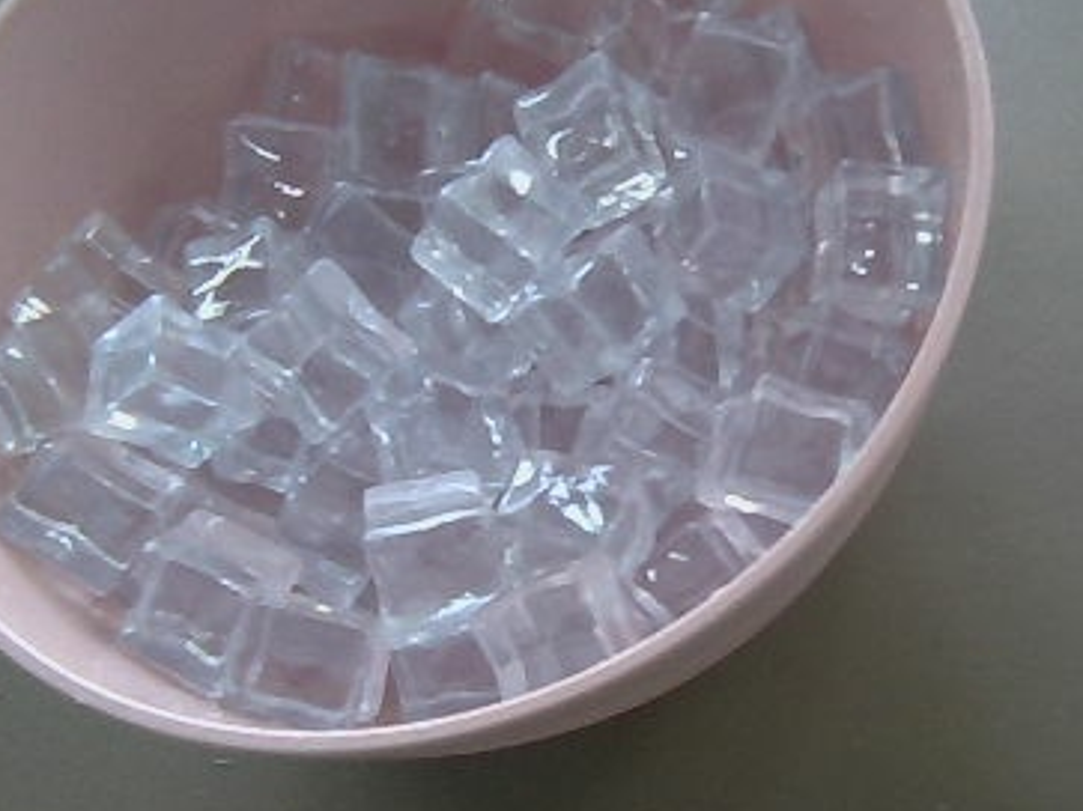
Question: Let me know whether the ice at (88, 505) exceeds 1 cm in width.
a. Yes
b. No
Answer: a

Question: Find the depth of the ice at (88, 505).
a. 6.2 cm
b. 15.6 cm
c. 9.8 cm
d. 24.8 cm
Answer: d

